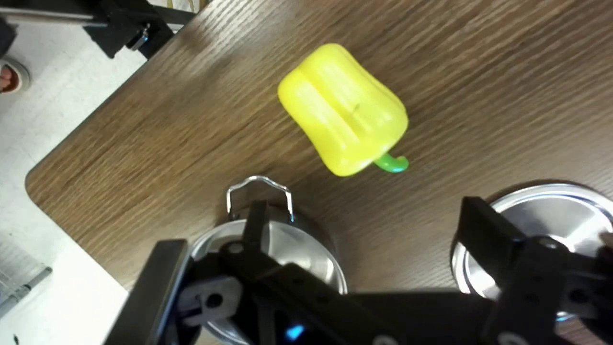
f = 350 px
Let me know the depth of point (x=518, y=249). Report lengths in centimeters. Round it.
12 cm.
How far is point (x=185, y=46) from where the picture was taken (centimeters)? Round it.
20 cm.
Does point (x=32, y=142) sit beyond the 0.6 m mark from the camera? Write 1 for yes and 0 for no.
1
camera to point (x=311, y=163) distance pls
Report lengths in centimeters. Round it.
21 cm.
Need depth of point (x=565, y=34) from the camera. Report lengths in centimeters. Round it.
17 cm.
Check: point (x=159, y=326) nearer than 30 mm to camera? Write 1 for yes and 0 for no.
0
